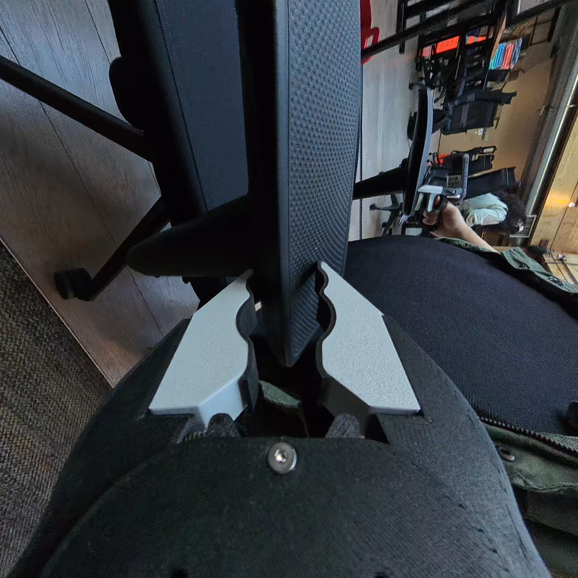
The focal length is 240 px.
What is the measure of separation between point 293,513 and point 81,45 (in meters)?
0.827

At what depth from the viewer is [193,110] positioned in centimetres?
23.4

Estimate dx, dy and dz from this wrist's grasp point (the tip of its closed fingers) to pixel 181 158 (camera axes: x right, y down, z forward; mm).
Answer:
(-100, -108, 74)

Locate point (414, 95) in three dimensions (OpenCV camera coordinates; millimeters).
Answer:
(1780, -2748, 3451)

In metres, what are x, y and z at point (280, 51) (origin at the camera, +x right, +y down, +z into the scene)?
(-0.003, -0.075, 0.077)

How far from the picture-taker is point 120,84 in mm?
233

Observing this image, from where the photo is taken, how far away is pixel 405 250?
0.399 m

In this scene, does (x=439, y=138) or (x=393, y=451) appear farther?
(x=439, y=138)

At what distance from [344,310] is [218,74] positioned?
11.89 inches

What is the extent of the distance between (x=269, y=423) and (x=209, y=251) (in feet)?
0.629

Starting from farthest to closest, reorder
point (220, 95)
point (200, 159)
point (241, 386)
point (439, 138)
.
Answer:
point (439, 138) > point (220, 95) > point (200, 159) > point (241, 386)

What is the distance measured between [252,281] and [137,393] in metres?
0.067

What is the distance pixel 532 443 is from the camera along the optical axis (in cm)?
18.3

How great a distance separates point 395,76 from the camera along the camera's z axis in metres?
2.496

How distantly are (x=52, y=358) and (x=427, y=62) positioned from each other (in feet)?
16.082

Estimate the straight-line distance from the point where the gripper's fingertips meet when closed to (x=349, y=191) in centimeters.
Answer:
6.3

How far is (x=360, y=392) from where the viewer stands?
66 mm

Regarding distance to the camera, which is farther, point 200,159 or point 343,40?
point 200,159

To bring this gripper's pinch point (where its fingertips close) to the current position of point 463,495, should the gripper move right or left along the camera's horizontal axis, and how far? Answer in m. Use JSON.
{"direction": "right", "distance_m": 0.035}

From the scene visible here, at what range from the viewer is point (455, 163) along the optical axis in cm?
64.9

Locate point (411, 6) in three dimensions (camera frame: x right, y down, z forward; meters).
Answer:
(1.162, -2.677, 2.298)

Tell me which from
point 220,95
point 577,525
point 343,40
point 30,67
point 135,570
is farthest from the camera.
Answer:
point 30,67

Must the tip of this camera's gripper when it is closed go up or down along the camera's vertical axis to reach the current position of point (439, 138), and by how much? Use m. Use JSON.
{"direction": "up", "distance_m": 2.903}

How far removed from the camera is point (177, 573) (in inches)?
1.48

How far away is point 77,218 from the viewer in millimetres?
532

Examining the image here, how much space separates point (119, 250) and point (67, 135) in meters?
0.282
